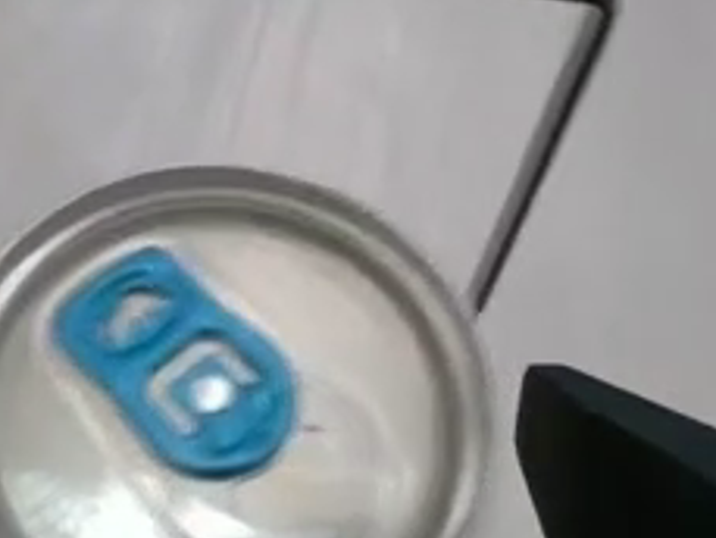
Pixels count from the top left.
<question>Which one is closer to the lens, pixel 686,408 or pixel 167,536, in this image?
A: pixel 167,536 B: pixel 686,408</question>
<answer>A</answer>
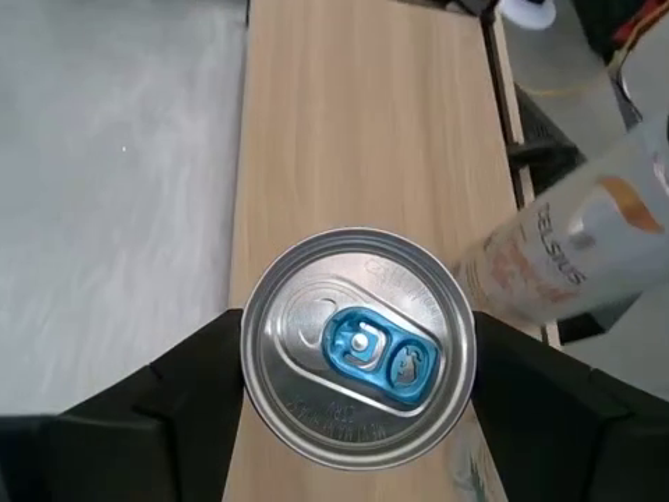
<question>Which one is closer to the lens, pixel 140,480 or pixel 630,328, in this image?
A: pixel 140,480 B: pixel 630,328</question>
<answer>A</answer>
